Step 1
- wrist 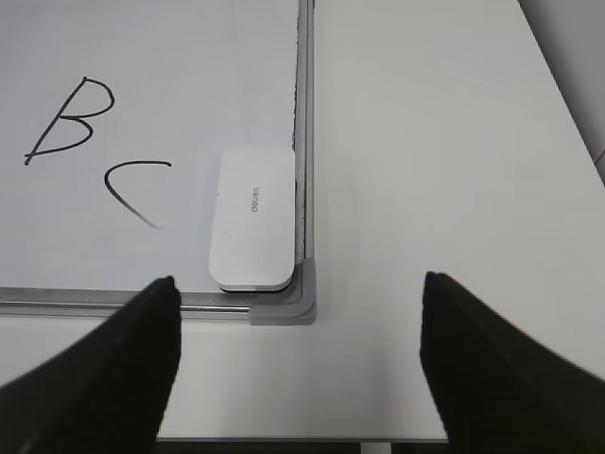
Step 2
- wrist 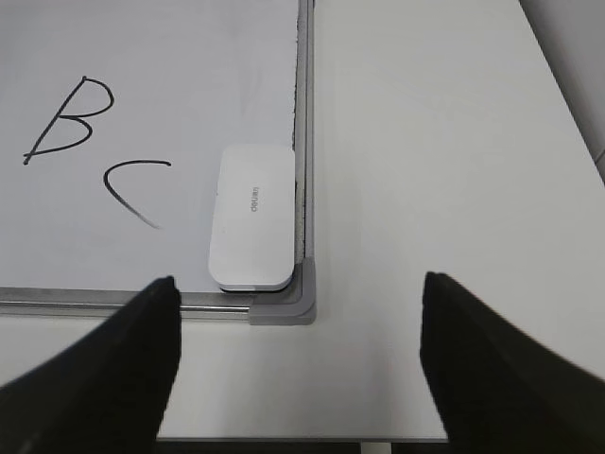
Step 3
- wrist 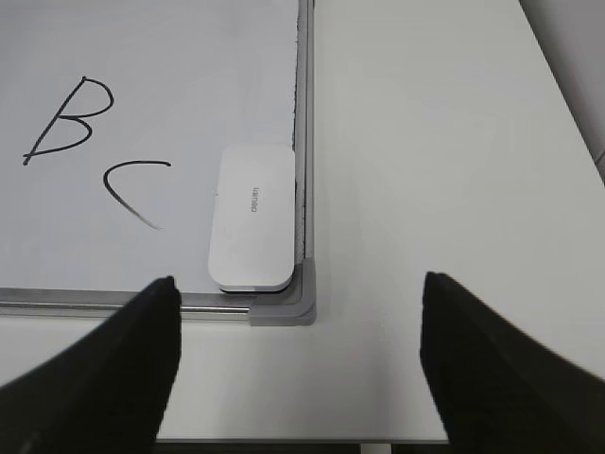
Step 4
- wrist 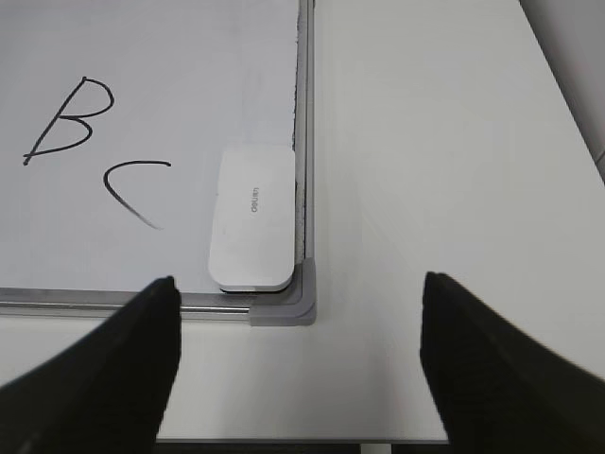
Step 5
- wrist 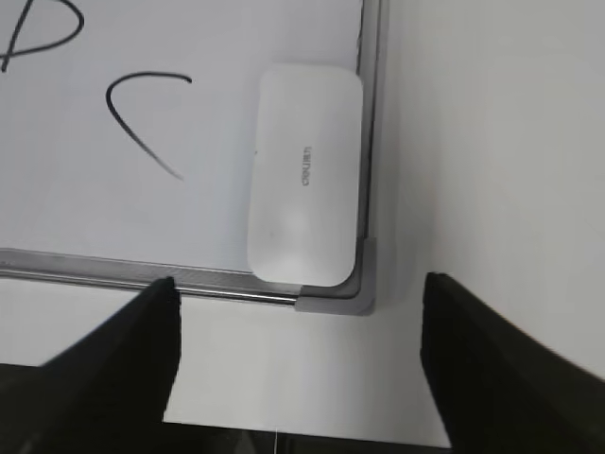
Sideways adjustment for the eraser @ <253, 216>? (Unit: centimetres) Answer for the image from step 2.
3.2 centimetres to the left to line up with the eraser @ <253, 216>.

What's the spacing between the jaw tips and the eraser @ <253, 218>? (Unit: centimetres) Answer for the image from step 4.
Around 23.5 centimetres, I'd say.

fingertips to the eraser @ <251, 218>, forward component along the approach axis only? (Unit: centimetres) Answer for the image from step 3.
I'd say 21.9 centimetres.

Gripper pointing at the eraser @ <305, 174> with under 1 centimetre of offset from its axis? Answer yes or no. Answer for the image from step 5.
no

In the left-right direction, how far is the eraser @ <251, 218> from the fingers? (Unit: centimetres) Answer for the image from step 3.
Just about 3.3 centimetres to the left.

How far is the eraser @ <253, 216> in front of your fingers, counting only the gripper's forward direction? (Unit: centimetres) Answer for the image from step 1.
22.2 centimetres forward.

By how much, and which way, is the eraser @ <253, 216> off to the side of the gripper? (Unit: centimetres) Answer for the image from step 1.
About 3.2 centimetres to the left.

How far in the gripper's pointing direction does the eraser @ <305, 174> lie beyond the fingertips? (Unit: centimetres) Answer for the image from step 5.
I'd say 16.3 centimetres.

